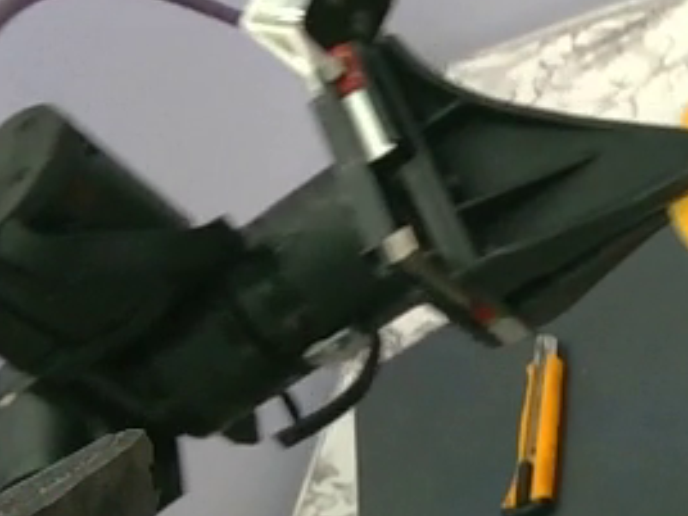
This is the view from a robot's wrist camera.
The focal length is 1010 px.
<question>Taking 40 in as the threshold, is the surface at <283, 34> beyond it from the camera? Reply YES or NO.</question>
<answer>NO</answer>
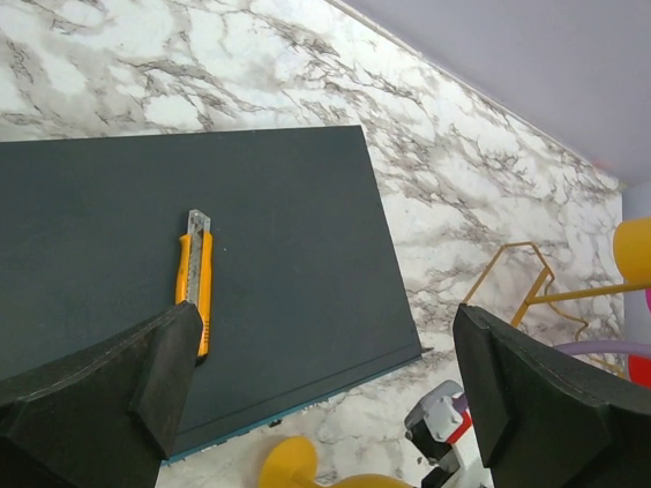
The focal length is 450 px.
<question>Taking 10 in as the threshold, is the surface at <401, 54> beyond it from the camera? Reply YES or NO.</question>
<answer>YES</answer>
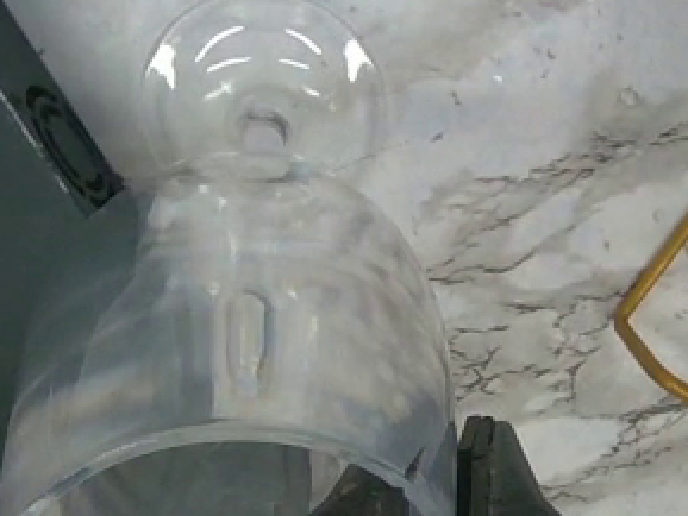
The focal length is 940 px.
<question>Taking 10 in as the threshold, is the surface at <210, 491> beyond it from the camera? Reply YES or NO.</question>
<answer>NO</answer>
